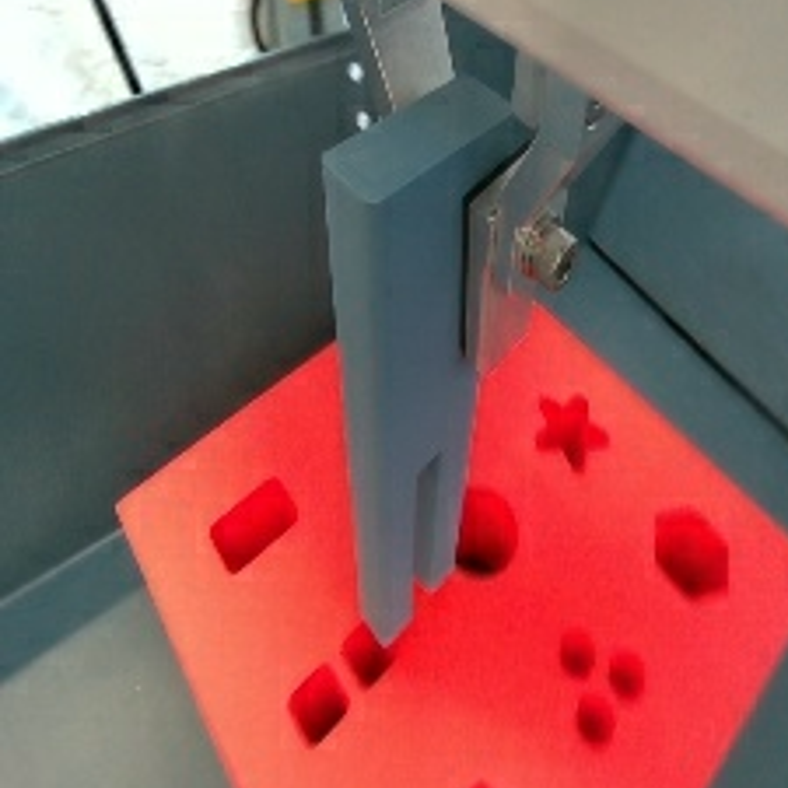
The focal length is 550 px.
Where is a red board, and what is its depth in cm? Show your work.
Location: (618, 611)
Endpoints: (208, 727), (745, 496)
Span in pixels = √((745 − 208)² + (727 − 496)²) = 585 px
True span ≈ 24.6 cm
Depth = focal length × true span / span in pixels = 550 × 24.6 / 585 = 23.1 cm
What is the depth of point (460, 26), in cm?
31.3
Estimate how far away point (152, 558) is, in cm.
23.5
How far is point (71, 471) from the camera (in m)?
0.27
